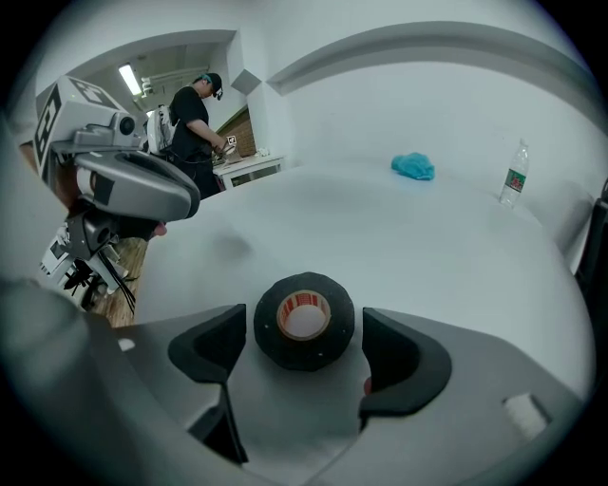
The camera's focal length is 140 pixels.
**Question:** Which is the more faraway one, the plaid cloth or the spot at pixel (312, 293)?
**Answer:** I can't tell, because I don't see any plaid cloth.

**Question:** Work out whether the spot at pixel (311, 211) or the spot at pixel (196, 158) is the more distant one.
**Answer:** the spot at pixel (196, 158)

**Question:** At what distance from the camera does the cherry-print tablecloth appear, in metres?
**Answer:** I can't tell, because I don't see any cherry-print tablecloth.

